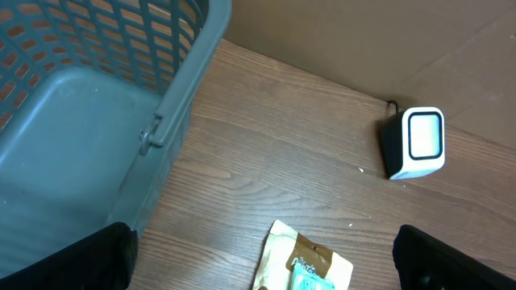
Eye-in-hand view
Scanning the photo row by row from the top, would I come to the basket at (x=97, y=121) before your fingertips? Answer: yes
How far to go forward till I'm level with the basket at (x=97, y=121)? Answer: 31.8 centimetres
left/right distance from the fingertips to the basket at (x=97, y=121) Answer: left: 25.7 centimetres
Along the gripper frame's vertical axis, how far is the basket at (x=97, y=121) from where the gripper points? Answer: down: 7.5 centimetres
